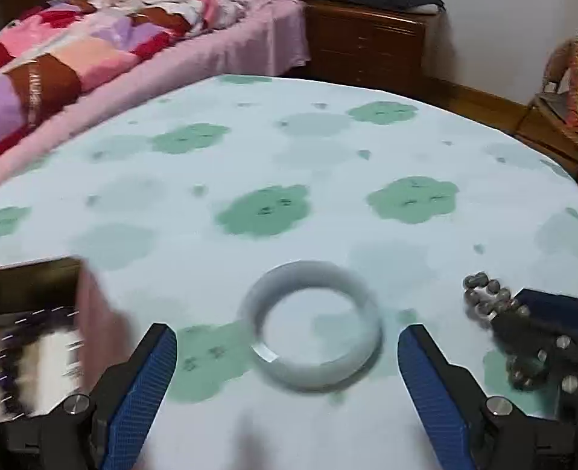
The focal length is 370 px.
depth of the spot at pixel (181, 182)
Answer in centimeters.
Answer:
27.7 cm
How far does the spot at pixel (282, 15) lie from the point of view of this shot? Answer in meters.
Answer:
1.280 m
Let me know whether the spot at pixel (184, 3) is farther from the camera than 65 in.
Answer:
nope
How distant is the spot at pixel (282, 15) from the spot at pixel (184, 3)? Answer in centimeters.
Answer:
39.9 cm
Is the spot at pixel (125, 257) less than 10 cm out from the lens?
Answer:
nope
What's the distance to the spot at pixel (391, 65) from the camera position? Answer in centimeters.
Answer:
135.6 cm
